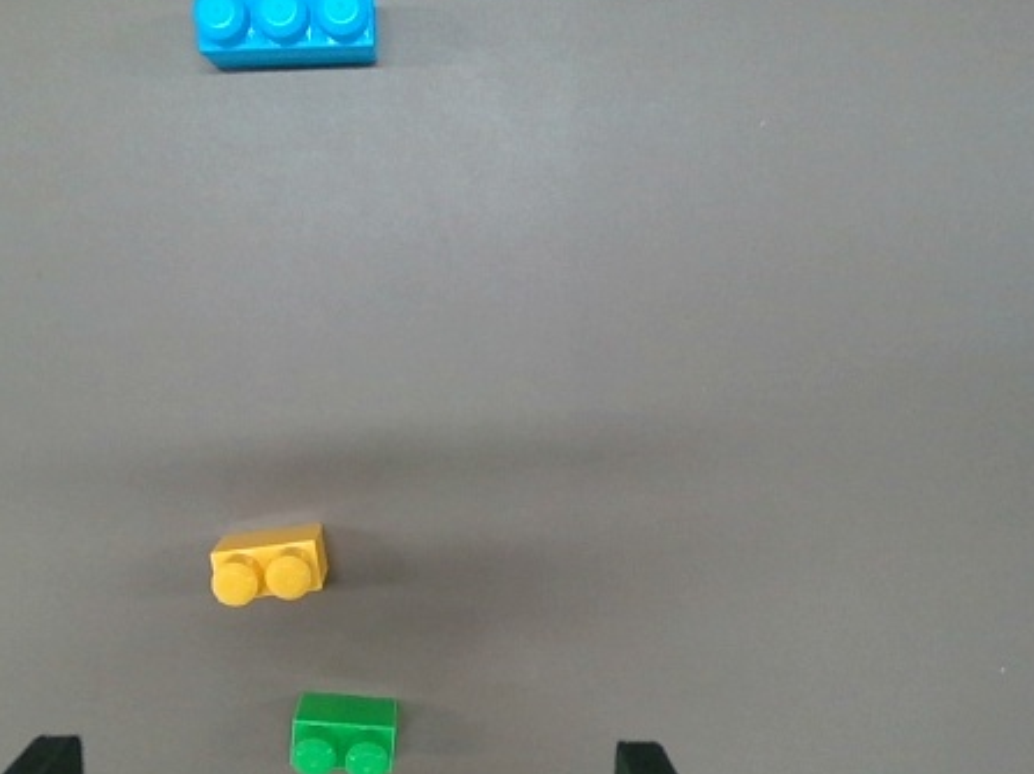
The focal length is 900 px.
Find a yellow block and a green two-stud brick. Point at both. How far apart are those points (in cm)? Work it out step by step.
Yellow block: at (267, 564), depth ≈ 52.6 cm
Green two-stud brick: at (346, 738), depth ≈ 53.9 cm
Gap across the image ≈ 11.6 cm
Depth gap = 53.9 - 52.6 = 1.3 cm
Distance = √(gap across the image² + depth gap²) = √(11.6² + 1.3²) = 11.7 cm
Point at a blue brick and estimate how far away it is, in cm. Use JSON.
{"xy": [284, 22], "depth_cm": 45.5}
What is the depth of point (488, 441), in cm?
54.9
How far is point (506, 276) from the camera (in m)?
0.531
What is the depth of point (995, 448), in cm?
55.0
